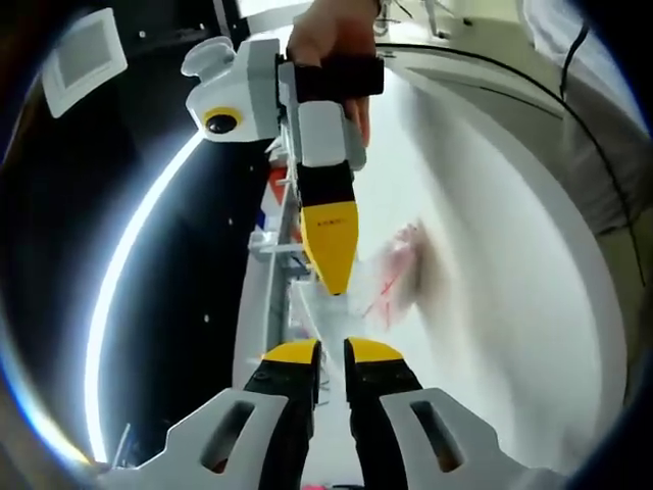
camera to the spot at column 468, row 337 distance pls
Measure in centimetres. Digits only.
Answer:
10.7
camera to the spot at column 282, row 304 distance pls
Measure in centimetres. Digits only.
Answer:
321.5
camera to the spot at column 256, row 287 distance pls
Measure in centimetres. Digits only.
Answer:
357.9
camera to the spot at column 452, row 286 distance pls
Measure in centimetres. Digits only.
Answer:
13.5
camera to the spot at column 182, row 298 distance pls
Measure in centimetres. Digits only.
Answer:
240.9
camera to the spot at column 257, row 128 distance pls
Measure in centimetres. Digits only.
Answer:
12.5
